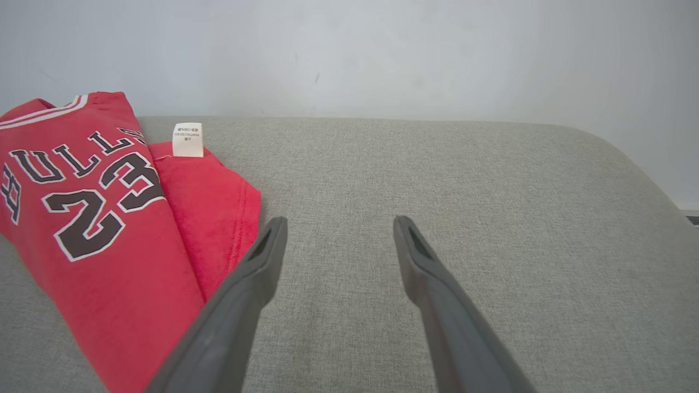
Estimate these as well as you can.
garment visible: yes
the spot at (105, 252) range from camera: 7 inches
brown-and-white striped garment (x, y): not in the image
the spot at (583, 349) depth from viewpoint: 6 inches
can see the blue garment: no
